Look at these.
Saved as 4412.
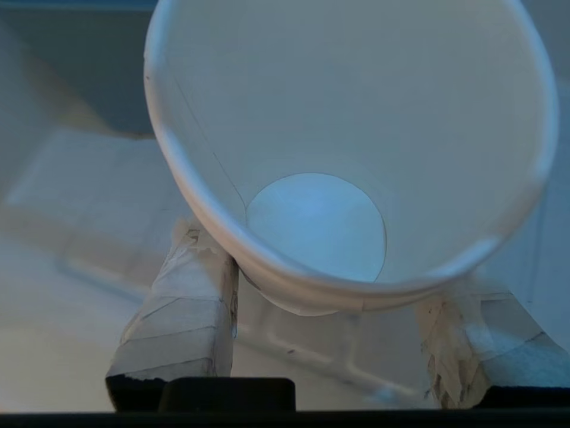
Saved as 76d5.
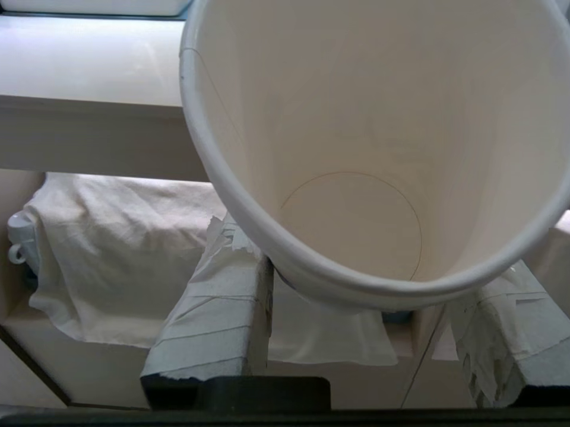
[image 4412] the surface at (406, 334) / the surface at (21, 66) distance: 19.8 centimeters
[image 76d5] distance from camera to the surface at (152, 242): 75.4 centimeters
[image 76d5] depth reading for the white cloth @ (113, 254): 77.6 centimeters
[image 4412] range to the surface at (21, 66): 17.1 centimeters
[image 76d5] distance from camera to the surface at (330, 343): 72.4 centimeters
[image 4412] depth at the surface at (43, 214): 17.5 centimeters
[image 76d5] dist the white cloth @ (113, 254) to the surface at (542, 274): 80.1 centimeters
